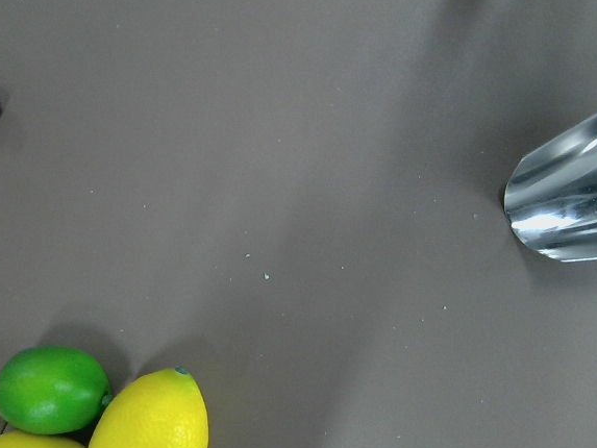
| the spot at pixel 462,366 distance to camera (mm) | 307 |
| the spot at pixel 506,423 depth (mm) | 301 |
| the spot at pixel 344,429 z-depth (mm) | 310 |
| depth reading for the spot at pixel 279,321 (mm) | 322 |
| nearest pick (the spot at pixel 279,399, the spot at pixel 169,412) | spot at pixel 169,412 |
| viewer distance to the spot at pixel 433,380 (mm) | 308 |
